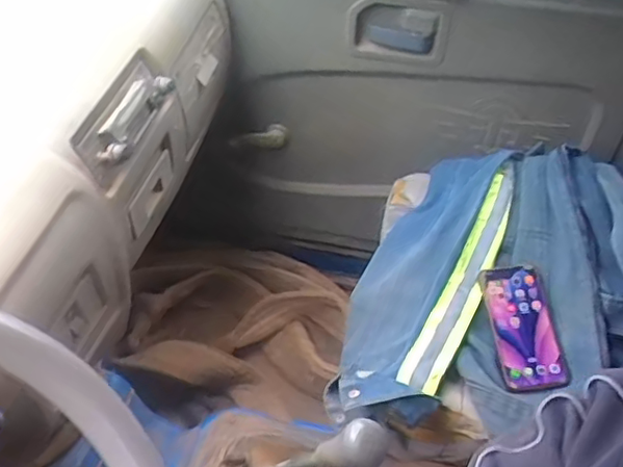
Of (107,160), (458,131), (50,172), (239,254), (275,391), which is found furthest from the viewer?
(239,254)

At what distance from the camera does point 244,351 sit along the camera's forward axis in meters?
1.192

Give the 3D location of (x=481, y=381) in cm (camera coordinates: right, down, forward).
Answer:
(19.8, 17.3, 74.9)

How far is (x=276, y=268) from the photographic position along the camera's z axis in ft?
4.199

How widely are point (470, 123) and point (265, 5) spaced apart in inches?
13.90

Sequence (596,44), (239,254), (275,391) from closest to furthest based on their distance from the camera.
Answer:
1. (596,44)
2. (275,391)
3. (239,254)

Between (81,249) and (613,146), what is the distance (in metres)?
0.740

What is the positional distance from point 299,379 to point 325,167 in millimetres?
379

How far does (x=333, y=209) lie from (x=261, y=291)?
0.750 feet

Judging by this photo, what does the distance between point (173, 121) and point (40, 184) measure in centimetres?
26.0

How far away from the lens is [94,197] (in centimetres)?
59.9

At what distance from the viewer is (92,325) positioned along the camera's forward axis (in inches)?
24.36

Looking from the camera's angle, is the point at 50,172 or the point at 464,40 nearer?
the point at 50,172

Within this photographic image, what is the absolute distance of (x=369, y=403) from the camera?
0.701m

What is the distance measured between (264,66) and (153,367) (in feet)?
1.755

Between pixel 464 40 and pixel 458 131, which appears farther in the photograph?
pixel 458 131

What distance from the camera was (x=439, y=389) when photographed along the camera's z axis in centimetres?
75.3

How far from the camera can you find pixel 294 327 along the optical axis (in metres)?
1.197

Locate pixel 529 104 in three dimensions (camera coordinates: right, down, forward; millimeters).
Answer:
(313, -185, 925)

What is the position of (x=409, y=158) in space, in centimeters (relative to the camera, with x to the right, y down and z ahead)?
(16.2, -12.4, 106.3)

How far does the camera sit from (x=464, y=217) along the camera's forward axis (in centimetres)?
84.5

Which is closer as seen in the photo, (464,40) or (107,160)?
(107,160)

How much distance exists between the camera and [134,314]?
3.949 ft
